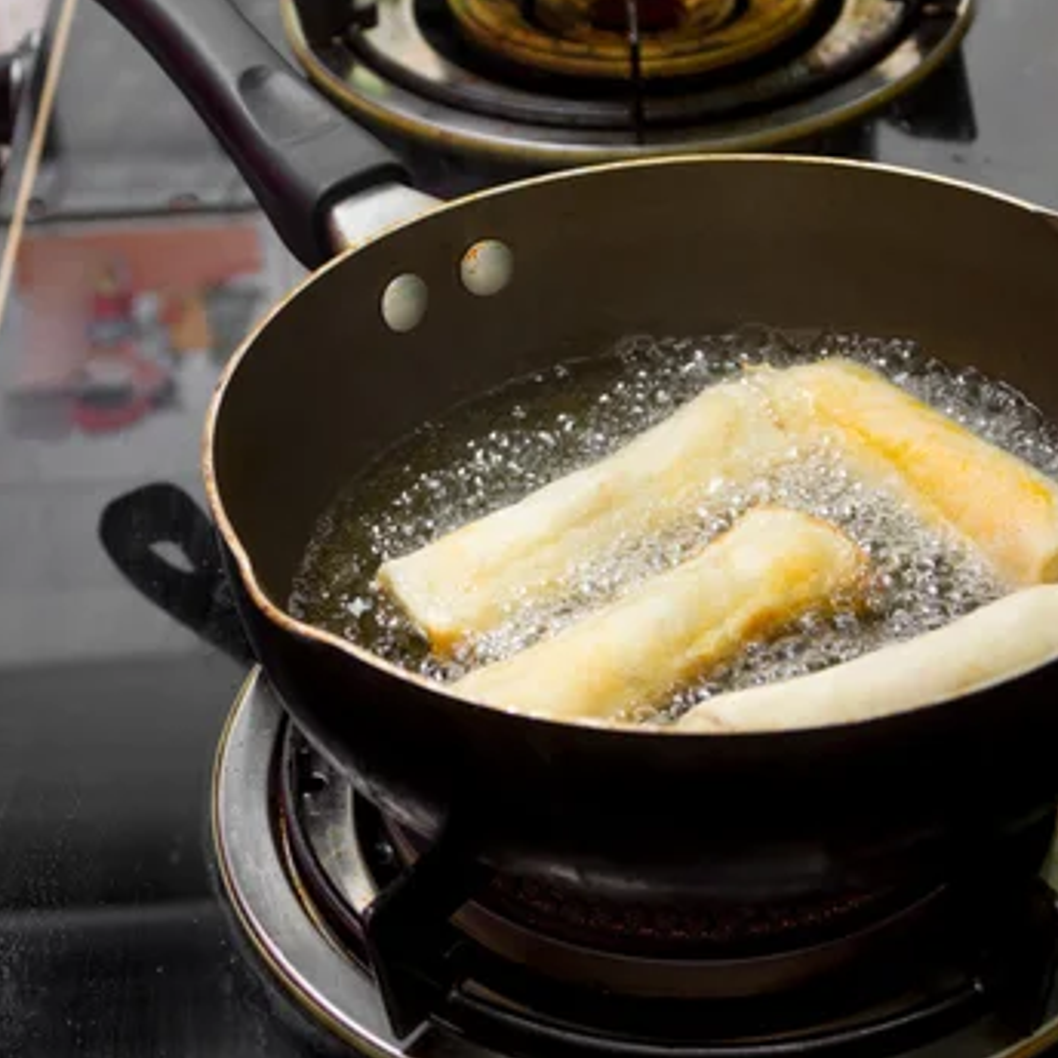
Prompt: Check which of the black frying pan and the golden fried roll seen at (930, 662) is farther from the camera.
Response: the black frying pan

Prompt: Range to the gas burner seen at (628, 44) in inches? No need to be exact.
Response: approx. 36 inches

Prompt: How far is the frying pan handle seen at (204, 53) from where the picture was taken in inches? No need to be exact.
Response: approx. 30 inches

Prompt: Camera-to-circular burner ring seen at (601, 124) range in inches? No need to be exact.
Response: approx. 35 inches

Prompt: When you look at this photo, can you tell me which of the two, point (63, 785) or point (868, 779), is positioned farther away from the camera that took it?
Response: point (63, 785)

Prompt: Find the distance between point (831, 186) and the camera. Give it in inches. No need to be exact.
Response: approx. 29 inches

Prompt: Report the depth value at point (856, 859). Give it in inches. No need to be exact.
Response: approx. 23 inches

